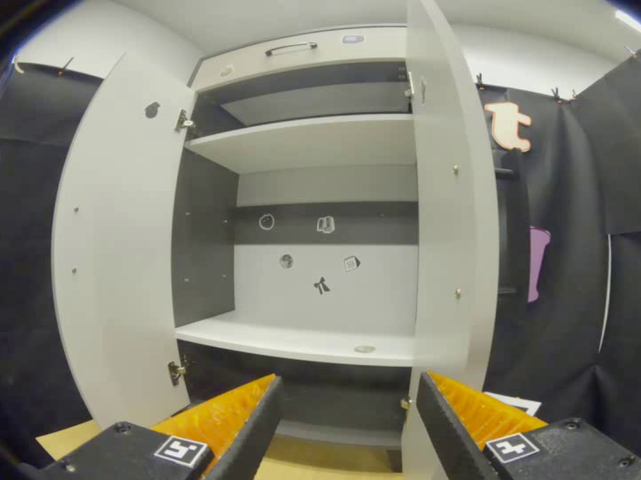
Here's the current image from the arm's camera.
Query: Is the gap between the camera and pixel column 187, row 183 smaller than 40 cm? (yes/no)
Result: No.
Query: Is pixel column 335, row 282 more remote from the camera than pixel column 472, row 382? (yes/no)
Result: Yes.
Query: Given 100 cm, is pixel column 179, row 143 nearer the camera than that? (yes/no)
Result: Yes.
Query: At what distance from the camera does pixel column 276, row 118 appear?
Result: 71.1 cm.
